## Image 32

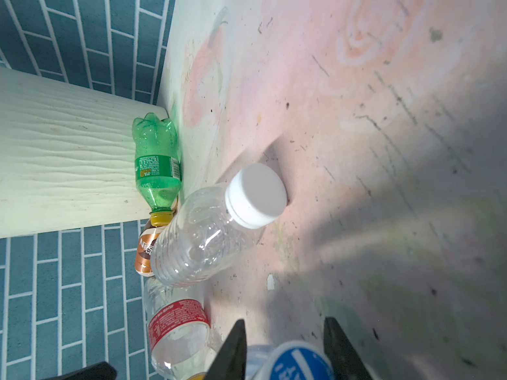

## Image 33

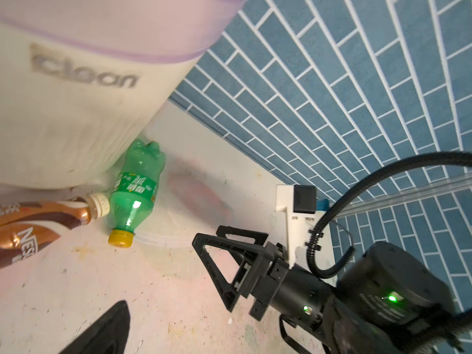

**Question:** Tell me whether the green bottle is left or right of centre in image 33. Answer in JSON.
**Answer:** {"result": "left"}

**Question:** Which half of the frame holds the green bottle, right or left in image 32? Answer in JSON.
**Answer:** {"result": "left"}

